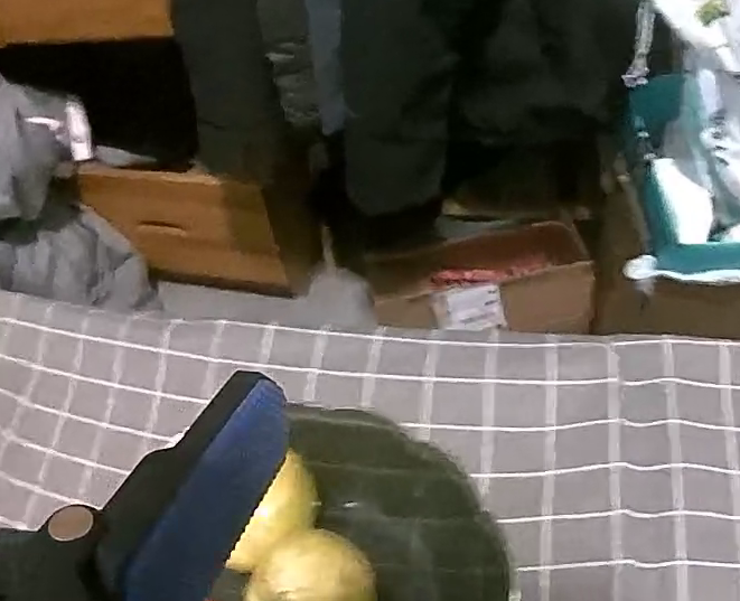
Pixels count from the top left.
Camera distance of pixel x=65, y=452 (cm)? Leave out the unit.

47.6

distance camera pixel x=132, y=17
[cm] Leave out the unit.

74.1

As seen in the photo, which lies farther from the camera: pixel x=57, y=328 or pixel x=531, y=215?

pixel x=531, y=215

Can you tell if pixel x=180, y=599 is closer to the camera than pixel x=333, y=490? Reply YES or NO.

YES

